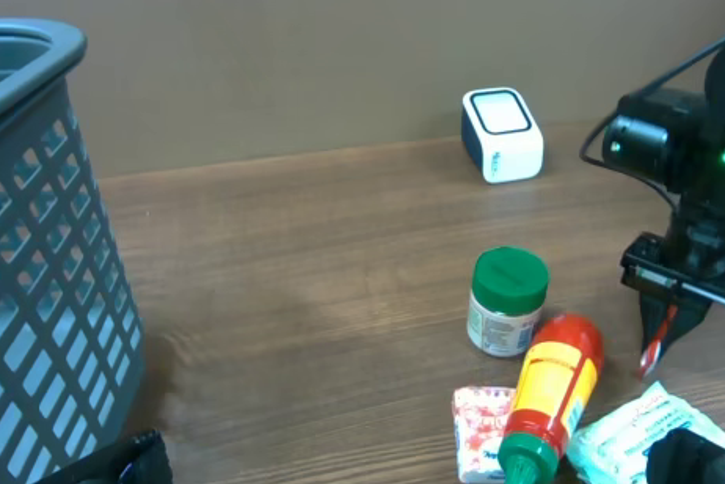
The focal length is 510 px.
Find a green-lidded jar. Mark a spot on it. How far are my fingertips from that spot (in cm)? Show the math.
Where the fingertips would meet: pixel (413, 455), depth ~ 9.5 cm
Green-lidded jar: pixel (512, 272), depth ~ 44.6 cm
Ahead = object depth - fingertip depth = 44.6 - 9.5 = 35.1 cm
Right of the fingertips ~ 8.3 cm
Down from the fingertips ~ -3.6 cm
Total distance = sqrt(ahead**2 + right**2 + down**2) = sqrt(35.1**2 + 8.3**2 + (-3.6)**2) = 36.2 cm
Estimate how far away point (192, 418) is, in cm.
43.0
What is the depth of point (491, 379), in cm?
46.1
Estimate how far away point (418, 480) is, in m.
0.39
